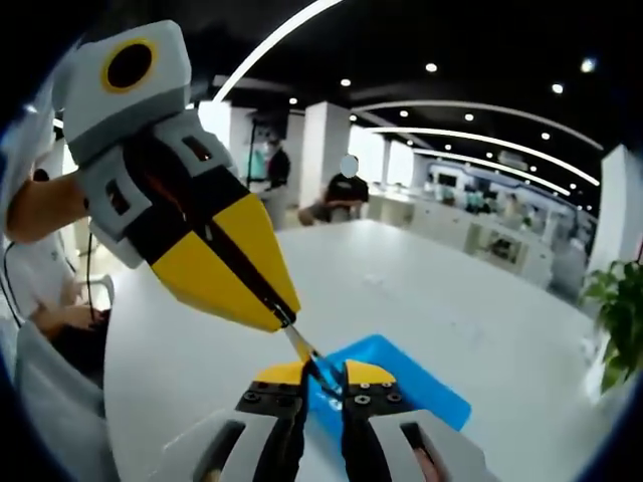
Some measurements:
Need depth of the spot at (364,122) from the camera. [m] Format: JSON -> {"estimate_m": 4.11}
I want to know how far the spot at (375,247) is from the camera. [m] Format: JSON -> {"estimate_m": 0.75}
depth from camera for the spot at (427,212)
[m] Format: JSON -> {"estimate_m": 2.41}
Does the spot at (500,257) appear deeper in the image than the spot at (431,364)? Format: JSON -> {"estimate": true}
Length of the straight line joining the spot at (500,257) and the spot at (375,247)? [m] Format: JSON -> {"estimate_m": 3.78}
